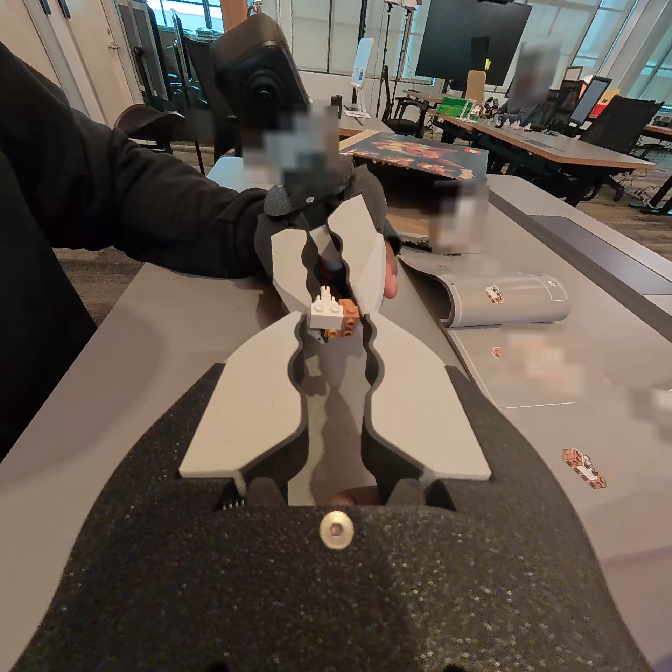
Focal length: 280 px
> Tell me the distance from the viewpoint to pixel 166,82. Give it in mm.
about 1290 mm
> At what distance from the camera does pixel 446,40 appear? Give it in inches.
about 169.5 in
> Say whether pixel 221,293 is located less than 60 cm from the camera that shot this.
yes
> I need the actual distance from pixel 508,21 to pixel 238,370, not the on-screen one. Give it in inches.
about 266.1 in
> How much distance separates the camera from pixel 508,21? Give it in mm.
about 4197 mm
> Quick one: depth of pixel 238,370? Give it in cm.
about 9.1 cm
